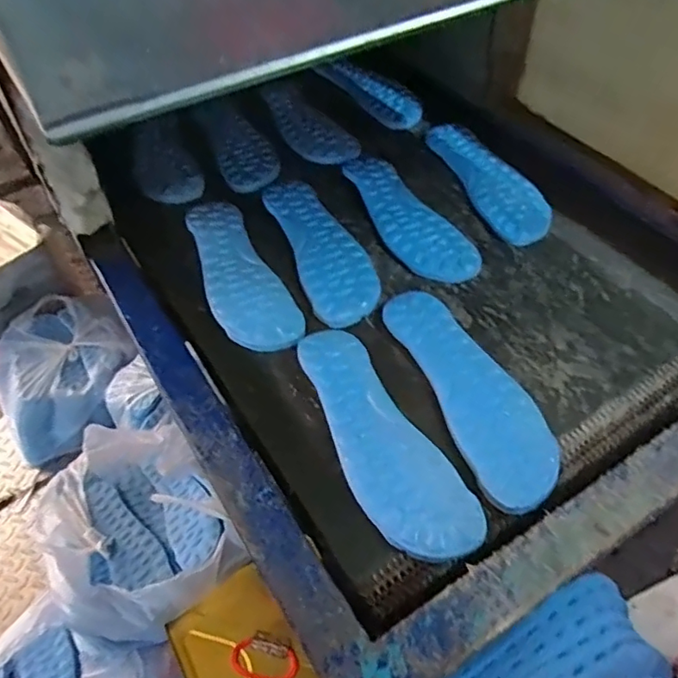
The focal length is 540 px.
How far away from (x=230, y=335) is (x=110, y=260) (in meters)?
0.192

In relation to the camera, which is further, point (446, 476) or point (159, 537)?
point (159, 537)

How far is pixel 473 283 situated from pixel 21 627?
2.894 ft

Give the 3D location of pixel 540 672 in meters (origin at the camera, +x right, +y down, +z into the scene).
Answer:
(0.149, 0.246, 0.376)

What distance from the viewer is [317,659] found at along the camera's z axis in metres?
0.355

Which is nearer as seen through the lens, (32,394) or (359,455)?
(359,455)

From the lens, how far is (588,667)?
37.7cm

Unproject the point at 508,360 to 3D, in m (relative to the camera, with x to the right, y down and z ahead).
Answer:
(0.161, 0.022, 0.515)

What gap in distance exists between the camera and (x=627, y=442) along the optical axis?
471 mm

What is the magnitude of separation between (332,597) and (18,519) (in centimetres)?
106.1

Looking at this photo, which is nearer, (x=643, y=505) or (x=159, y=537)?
(x=643, y=505)

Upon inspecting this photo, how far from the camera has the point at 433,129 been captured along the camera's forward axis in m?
0.761

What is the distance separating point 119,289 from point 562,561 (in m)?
0.513

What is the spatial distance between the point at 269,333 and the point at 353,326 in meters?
0.084

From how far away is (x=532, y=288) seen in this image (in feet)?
1.906

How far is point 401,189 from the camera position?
2.253 ft

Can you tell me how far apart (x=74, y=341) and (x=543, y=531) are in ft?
3.645

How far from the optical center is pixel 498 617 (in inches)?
14.32

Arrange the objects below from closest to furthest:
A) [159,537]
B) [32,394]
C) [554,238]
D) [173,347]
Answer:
[173,347] < [554,238] < [159,537] < [32,394]

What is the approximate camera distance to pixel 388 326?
543mm

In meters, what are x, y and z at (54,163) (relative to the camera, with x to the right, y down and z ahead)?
(-0.268, -0.163, 0.539)

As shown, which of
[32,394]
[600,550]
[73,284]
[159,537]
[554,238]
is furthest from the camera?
[73,284]

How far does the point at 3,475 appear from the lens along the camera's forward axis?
122.4 cm
